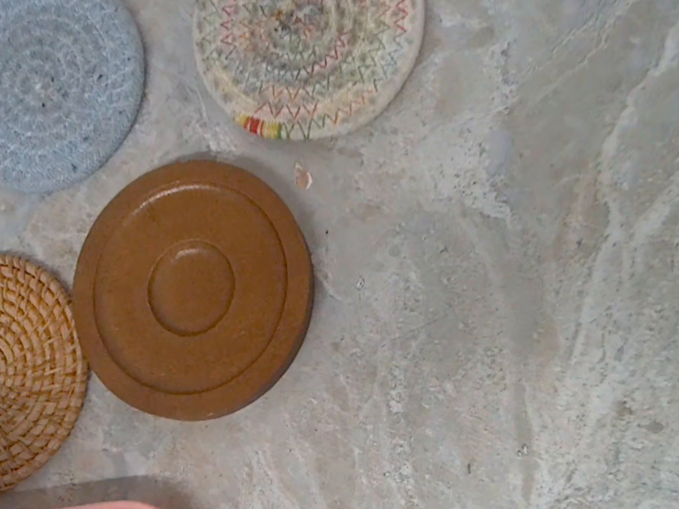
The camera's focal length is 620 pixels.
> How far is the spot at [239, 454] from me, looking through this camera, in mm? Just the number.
259
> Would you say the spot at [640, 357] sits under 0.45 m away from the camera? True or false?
True
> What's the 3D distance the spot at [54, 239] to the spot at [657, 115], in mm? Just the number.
276
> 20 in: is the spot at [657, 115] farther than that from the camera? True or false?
False
